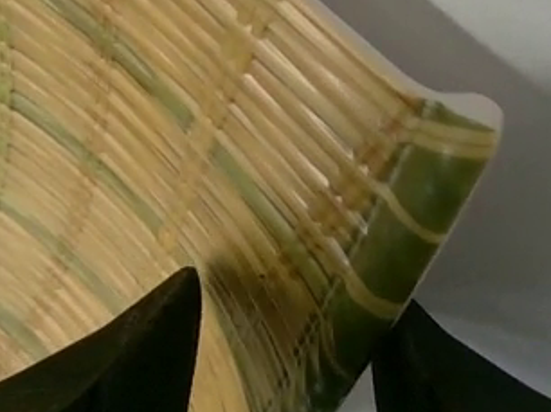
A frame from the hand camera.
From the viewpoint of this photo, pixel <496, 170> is 4.7 in away.
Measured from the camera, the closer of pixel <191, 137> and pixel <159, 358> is pixel <159, 358>.
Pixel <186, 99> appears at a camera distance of 4.8 in.
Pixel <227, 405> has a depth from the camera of 6.1 in.
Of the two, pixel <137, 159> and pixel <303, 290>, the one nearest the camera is pixel <303, 290>.
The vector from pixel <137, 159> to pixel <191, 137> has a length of 1.0 in.
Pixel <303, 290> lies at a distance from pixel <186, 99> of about 1.5 in.
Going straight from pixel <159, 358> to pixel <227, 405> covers 2.2 in.
